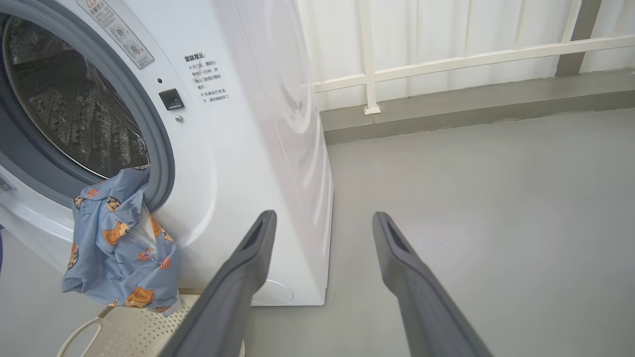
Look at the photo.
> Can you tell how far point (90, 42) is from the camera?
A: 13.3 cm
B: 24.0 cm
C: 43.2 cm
B
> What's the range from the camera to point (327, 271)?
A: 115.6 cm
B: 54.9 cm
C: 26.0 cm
B
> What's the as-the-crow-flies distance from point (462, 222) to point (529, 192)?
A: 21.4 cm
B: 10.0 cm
A
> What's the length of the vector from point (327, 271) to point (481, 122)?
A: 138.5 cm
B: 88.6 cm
B
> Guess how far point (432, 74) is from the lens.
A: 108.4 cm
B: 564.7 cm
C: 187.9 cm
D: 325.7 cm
A
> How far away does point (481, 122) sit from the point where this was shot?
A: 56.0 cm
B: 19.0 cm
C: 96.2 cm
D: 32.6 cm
C
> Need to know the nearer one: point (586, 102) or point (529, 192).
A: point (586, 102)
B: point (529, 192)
B
